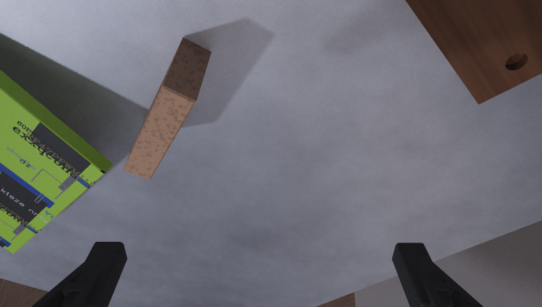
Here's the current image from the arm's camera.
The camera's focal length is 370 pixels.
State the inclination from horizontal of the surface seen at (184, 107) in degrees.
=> 0
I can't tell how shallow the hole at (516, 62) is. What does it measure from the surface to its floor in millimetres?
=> 4
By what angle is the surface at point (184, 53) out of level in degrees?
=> 90
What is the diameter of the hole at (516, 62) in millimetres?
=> 7
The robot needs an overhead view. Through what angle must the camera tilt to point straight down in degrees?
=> 48
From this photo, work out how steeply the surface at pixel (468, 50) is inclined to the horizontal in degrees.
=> 0
